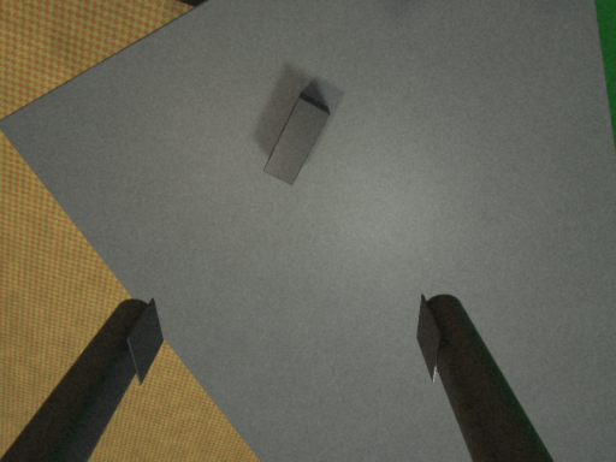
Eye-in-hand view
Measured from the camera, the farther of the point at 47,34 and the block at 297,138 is the point at 47,34.
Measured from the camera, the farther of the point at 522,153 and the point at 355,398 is the point at 355,398.
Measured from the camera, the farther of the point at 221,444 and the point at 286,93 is the point at 221,444.
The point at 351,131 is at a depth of 43.3 cm.
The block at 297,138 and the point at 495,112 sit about 22.1 cm from each other.
